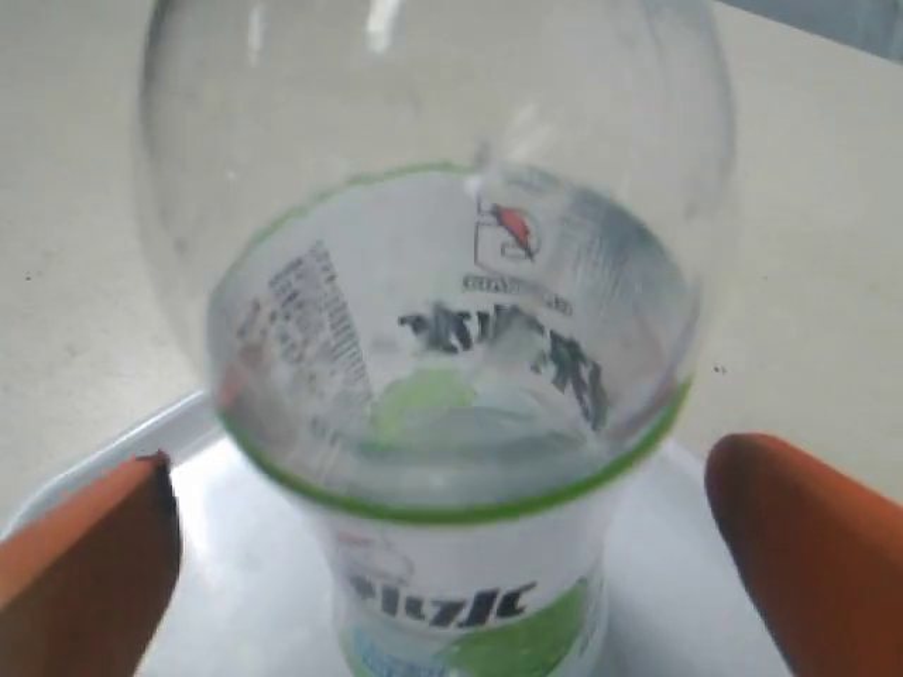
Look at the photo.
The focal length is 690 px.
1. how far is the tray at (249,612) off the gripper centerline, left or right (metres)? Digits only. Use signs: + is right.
-0.022
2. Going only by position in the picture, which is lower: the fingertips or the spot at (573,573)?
the spot at (573,573)
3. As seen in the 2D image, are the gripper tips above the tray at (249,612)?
yes
